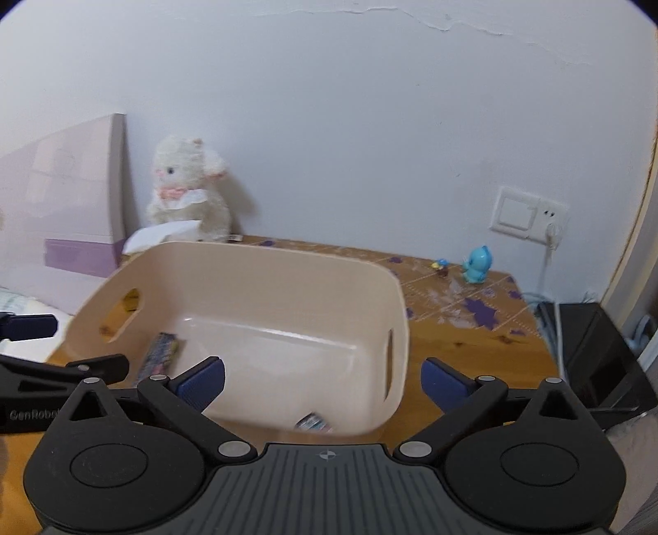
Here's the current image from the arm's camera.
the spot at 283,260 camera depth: 33.6 cm.
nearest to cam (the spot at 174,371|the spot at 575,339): The spot at 174,371.
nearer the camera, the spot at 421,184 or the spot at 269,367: The spot at 269,367.
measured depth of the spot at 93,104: 47.1 cm.
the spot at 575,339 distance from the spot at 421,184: 42.6 cm.
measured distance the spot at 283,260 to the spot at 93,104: 66.6 cm.
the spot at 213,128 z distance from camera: 50.0 cm.
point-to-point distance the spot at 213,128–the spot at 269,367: 45.0 cm.
